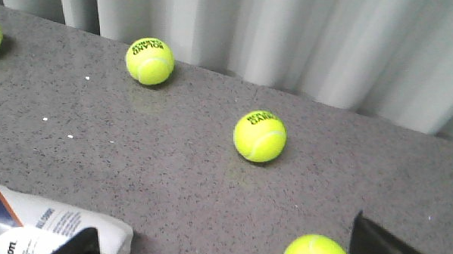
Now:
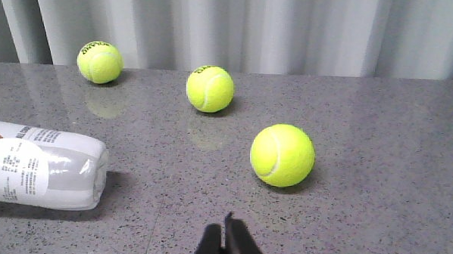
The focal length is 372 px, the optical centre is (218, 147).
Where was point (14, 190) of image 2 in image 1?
out of view
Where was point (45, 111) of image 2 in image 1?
[85, 115]
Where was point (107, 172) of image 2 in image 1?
[137, 228]
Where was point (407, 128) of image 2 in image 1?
out of view
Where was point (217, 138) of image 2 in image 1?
[252, 201]
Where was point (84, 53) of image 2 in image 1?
[135, 53]
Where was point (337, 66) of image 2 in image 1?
[403, 115]
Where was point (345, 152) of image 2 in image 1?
hidden
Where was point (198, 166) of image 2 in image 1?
[227, 240]
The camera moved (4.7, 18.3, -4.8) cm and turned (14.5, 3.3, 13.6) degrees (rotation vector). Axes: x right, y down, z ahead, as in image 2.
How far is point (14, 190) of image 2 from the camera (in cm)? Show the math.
Match in image 1: out of view, so can't triangulate
Estimated depth: about 32.6 cm
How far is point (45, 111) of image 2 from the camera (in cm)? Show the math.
Match in image 1: (85, 115)
Lens distortion: small
Corrected for the turn = (85, 115) rotated by (-14.5, -3.3, -13.6) degrees = (65, 246)
Shift in y = 246 - 111 = 135 px
Pixels from centre = 246 - 147 = 99 px
Depth = (focal length * move down - pixels from centre * move ahead) / shift = (372 * 18.3 - 99 * (-4.8)) / 135 = (6807.6 - (-475.2)) / 135 = 7282.8 / 135 = 53.9 cm
